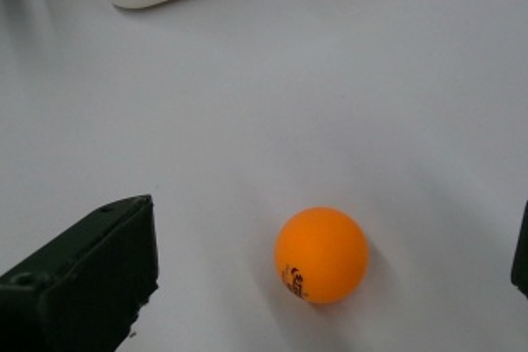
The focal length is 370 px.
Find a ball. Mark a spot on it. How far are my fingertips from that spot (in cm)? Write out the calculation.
Where the fingertips would meet: at (325, 201), depth ≈ 11.2 cm
Ball: at (322, 255), depth ≈ 14.3 cm
Forward = object depth − fingertip depth = 14.3 − 11.2 = 3.1 cm
Right of the fingertips ≈ 0.1 cm
Down from the fingertips ≈ 2.3 cm
Total distance = √(forward² + right² + down²) = √(3.1² + 0.1² + 2.3²) = 3.9 cm
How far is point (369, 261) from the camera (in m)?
0.177
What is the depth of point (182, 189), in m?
0.204
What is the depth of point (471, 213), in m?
0.187
